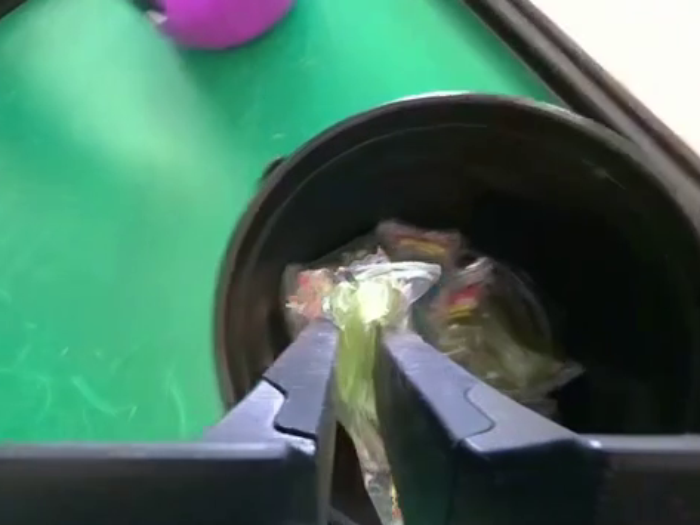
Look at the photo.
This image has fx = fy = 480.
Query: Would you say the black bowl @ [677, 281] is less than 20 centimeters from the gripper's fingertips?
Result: yes
